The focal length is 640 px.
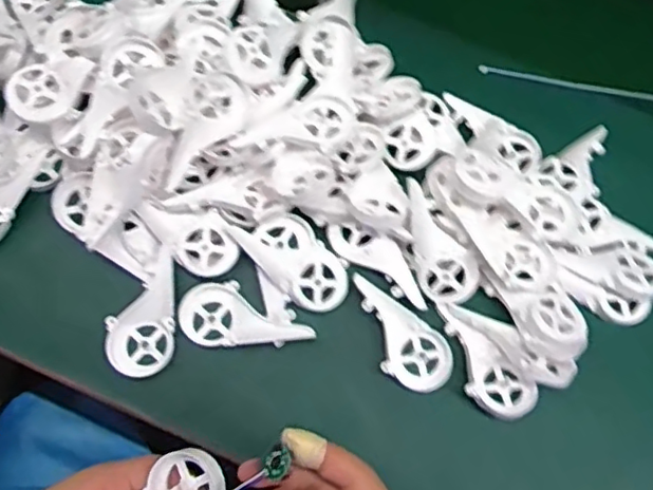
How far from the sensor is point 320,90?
490 mm

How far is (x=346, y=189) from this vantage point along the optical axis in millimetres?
476

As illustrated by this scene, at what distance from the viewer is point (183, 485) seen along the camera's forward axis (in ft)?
1.161

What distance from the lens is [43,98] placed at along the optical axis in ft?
1.510

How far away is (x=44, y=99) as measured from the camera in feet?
1.511

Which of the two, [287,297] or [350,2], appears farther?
[350,2]

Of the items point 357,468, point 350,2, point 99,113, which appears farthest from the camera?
point 350,2

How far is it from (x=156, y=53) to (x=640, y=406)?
45.5 cm

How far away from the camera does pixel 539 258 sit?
481 millimetres

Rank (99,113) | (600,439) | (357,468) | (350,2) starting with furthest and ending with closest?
(350,2)
(600,439)
(99,113)
(357,468)

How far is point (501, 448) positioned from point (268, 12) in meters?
0.410

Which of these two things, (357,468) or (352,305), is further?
(352,305)

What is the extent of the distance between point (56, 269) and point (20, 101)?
0.123m

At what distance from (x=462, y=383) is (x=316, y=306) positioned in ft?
0.384

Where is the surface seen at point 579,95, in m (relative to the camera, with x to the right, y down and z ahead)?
(0.214, -0.127, 0.542)

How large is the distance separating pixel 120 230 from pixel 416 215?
0.704 feet

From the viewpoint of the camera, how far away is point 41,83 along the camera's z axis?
460 millimetres

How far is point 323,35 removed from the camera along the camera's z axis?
517 millimetres

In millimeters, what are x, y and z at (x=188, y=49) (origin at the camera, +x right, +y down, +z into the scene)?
(-104, -148, 482)

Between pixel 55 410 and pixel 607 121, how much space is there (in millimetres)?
583

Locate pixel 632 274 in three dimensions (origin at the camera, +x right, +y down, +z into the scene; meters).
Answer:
(0.228, 0.022, 0.477)

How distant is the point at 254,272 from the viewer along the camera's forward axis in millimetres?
468
